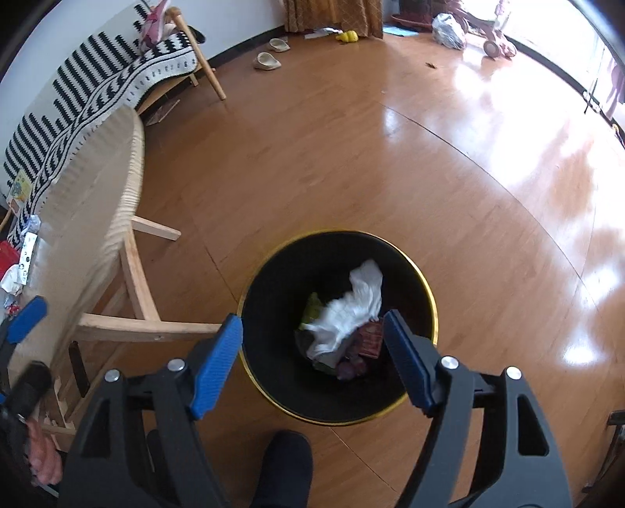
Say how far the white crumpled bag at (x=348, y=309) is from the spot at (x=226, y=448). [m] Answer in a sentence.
Measured in 3D, the distance from the white crumpled bag at (x=348, y=309) to the spot at (x=226, y=448) is 0.519 m.
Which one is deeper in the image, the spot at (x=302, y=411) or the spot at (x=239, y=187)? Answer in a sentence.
Seen from the camera, of the spot at (x=239, y=187) and the spot at (x=302, y=411) the further one is the spot at (x=239, y=187).
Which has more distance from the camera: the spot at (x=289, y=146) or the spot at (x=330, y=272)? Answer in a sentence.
Looking at the spot at (x=330, y=272) and the spot at (x=289, y=146), the one further back is the spot at (x=289, y=146).
